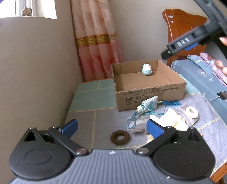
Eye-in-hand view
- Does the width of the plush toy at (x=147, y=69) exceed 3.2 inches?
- no
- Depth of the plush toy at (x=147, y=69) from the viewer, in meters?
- Roughly 0.463 meters.
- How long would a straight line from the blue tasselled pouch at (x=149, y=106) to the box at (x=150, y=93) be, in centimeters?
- Around 4.0 centimeters.
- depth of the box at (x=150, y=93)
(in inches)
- Maybe 12.0 inches.
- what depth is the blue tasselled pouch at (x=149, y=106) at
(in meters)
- It's about 0.306 meters away.
